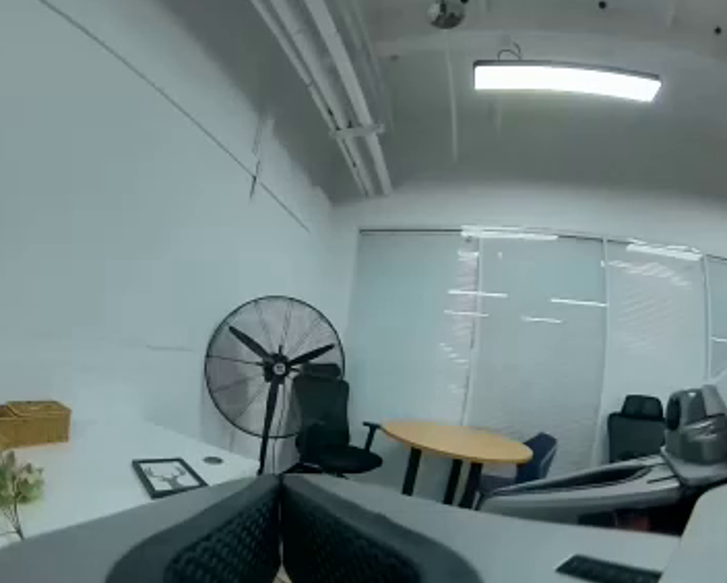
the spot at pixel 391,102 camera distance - 295 cm
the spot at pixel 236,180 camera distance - 157 cm
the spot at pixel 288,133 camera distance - 215 cm
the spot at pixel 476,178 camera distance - 288 cm
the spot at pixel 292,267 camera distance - 225 cm
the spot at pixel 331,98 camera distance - 182 cm
